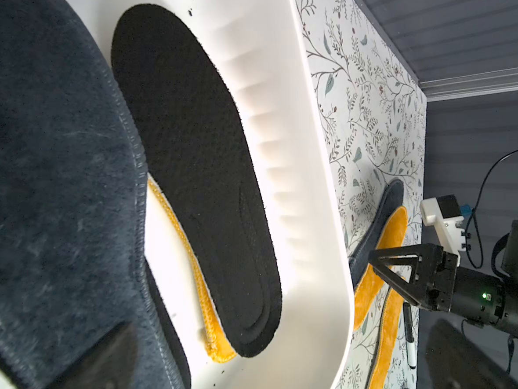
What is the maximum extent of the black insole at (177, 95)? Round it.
23 centimeters
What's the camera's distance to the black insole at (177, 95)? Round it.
18 centimeters
